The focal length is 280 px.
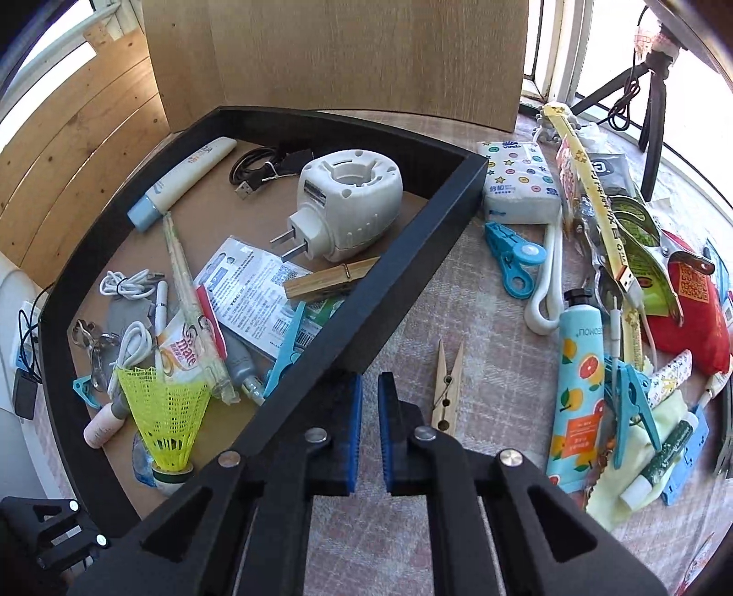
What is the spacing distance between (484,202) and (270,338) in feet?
0.523

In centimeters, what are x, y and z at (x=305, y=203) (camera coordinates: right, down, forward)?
(-3.5, -5.8, 15.0)

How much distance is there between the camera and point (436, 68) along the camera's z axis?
21.1cm

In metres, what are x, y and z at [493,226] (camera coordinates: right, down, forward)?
(0.082, -0.052, 0.166)

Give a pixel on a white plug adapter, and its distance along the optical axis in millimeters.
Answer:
(348, 202), 134 millimeters

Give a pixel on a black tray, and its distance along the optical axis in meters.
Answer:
(412, 257), 0.112 meters

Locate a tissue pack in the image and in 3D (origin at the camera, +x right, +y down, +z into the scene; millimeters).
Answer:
(520, 184), at (102, -81, 155)

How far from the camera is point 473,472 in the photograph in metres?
0.061

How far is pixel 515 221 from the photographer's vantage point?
0.547 feet

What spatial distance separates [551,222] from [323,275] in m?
0.156

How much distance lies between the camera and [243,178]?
0.702 ft

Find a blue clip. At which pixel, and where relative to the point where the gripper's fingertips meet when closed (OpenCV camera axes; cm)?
[513,262], offset (8.9, -6.3, 2.7)

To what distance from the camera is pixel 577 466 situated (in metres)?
0.096

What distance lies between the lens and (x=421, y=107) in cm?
25.7

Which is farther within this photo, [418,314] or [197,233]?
[197,233]

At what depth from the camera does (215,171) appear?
24.4 centimetres

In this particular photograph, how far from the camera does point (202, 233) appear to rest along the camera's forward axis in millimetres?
203

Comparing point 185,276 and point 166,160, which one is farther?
point 166,160

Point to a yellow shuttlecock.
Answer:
[165, 413]

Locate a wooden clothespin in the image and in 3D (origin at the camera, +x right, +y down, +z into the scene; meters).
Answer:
[447,385], at (0.040, 0.040, 0.133)

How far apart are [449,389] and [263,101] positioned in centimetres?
41.2

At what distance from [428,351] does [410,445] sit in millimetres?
78

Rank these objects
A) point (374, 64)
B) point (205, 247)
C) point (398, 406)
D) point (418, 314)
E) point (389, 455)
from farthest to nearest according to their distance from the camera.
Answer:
1. point (374, 64)
2. point (205, 247)
3. point (418, 314)
4. point (398, 406)
5. point (389, 455)
